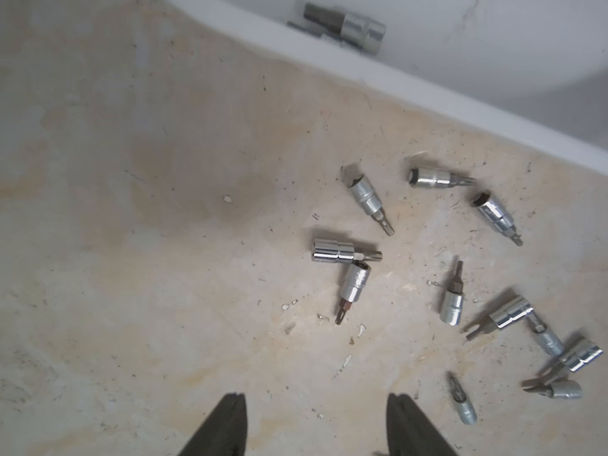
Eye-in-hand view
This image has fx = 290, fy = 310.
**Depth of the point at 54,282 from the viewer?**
15.2 centimetres

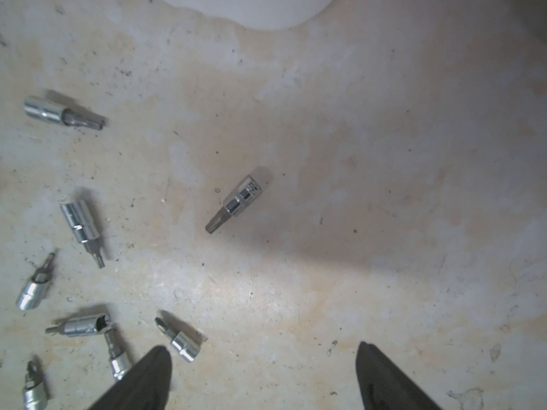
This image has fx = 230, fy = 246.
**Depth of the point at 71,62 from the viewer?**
11.6 centimetres

